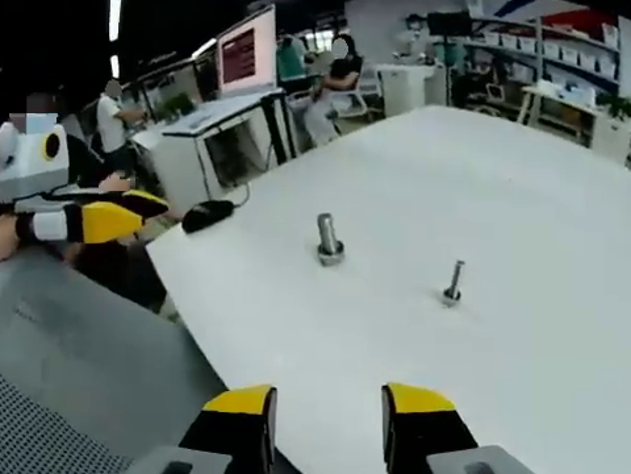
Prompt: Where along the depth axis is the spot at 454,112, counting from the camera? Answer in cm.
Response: Approx. 93.9 cm.

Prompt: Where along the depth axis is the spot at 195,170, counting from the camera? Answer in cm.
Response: Approx. 188.8 cm.

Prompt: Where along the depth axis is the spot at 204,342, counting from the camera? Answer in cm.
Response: Approx. 29.8 cm.

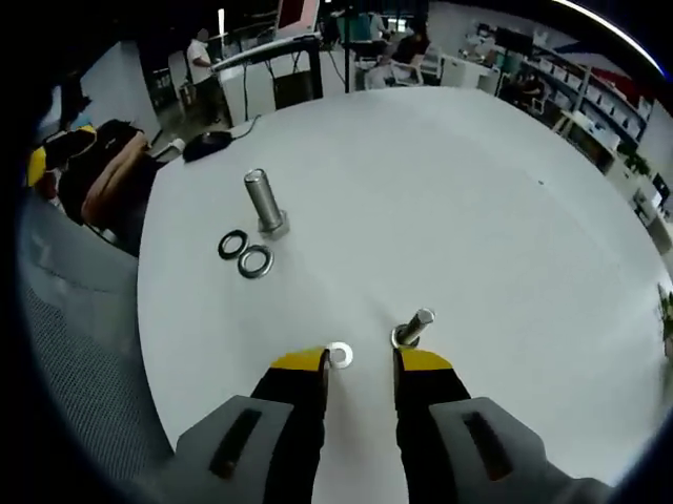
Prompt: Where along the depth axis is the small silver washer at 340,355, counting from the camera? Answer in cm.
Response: Approx. 14.7 cm.

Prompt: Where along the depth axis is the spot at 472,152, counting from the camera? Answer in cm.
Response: Approx. 30.4 cm.

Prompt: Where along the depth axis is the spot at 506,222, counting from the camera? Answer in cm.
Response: Approx. 21.6 cm.

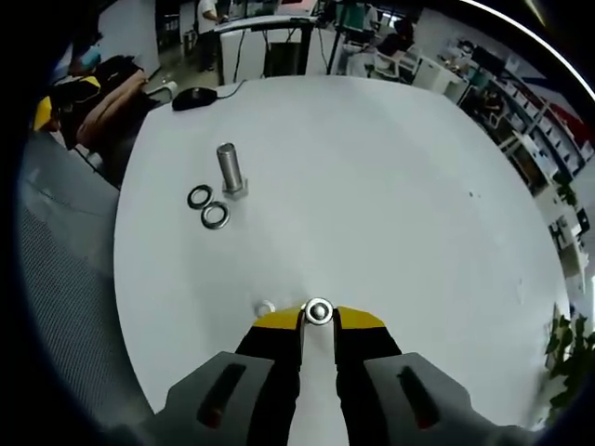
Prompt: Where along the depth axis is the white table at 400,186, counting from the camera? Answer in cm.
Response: Approx. 26.8 cm.

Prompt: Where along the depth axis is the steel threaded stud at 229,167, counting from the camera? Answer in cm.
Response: Approx. 18.2 cm.

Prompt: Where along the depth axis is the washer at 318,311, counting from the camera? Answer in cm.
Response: Approx. 11.6 cm.

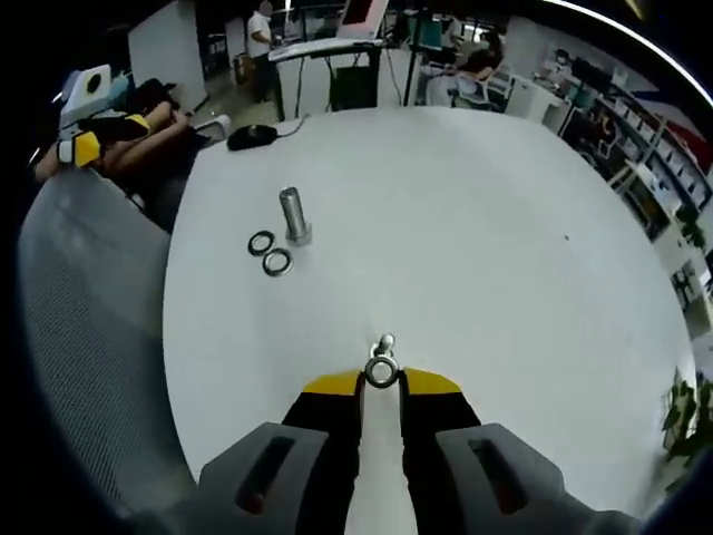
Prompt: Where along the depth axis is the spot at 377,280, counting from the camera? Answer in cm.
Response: Approx. 24.1 cm.

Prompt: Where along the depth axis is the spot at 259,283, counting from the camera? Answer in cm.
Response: Approx. 23.1 cm.

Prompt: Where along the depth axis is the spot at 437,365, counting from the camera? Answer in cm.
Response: Approx. 19.6 cm.

